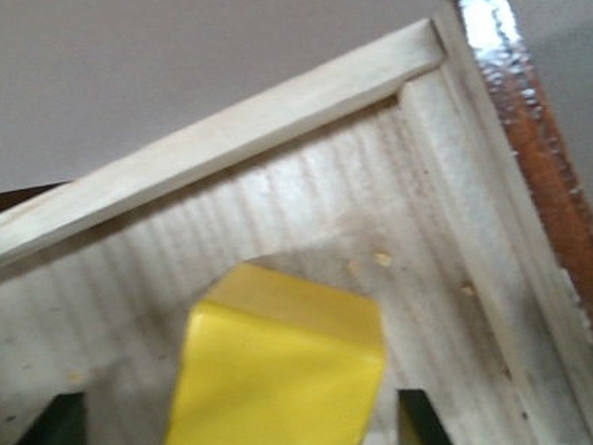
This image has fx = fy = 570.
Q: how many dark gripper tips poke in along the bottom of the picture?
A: there are two.
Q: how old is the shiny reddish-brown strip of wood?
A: i can't tell its age from a photo.
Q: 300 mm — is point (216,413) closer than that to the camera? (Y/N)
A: Y.
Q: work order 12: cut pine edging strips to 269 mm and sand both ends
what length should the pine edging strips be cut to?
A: 269 mm
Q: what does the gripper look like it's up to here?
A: it looks like it's lining up to grab a yellow block, or has just let go of it.
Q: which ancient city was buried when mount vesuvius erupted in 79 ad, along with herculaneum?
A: pompeii
